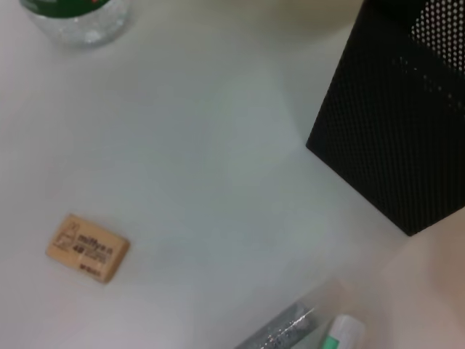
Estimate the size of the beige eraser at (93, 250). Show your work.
Real size ≈ 3.3 cm
Endpoints: (56, 233), (119, 263)
Size in pixels = √((119 − 56)² + (263 − 233)²) = 70 px
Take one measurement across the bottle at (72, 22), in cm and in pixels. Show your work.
Real size ≈ 4.8 cm
Endpoints: (35, 22), (124, 22)
Size in pixels = 124 − 35 = 89 px
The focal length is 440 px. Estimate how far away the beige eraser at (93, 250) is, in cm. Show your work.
Depth = focal length × real size ÷ size in pixels = 440 × 3.3 ÷ 70 = 20.7 cm
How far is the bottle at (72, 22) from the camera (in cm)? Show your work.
Depth = focal length × real size ÷ size in pixels = 440 × 4.8 ÷ 89 = 23.7 cm
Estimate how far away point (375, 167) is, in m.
0.196
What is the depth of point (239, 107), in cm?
24.4
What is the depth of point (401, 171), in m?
0.184
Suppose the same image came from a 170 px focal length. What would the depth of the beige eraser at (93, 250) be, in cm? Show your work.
Depth = focal length × real size ÷ size in pixels = 170 × 3.3 ÷ 70 = 8.0 cm
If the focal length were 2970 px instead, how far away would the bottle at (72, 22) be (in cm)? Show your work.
Depth = focal length × real size ÷ size in pixels = 2970 × 4.8 ÷ 89 = 160.2 cm
